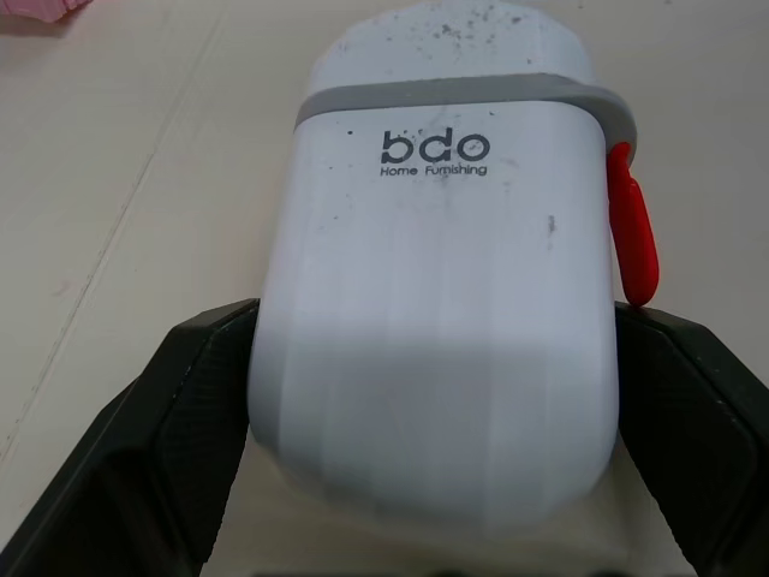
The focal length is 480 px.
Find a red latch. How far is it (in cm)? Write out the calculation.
Position in the image: (635, 235)
Edges: (615, 145), (646, 303)
Apparent span = sqrt((646 - 615)^2 + (303 - 145)^2) = 161 px
Physical span ≈ 3.2 cm
Distance = focal length * physical span / apparent span = 480 * 3.2 / 161 = 9.5 cm
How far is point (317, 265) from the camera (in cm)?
7.7
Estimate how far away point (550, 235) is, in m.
0.073
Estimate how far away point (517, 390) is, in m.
0.065
